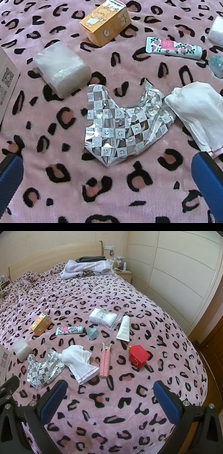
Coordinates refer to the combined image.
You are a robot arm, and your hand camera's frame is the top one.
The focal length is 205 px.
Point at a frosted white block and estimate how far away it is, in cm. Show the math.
Location: (63, 68)
Endpoints: (46, 82), (78, 55)
Span in the image = √((78 - 46)² + (82 - 55)²) = 42 px
Physical span ≈ 6.3 cm
Depth = focal length × physical span / span in the image = 205 × 6.3 / 42 = 30.8 cm
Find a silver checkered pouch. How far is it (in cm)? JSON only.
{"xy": [124, 121], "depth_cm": 25.3}
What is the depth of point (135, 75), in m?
0.326
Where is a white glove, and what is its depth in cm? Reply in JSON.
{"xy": [205, 119], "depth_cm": 25.3}
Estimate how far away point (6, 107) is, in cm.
30.1
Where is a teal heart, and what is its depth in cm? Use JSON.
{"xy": [218, 65], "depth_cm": 31.1}
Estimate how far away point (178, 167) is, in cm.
25.4
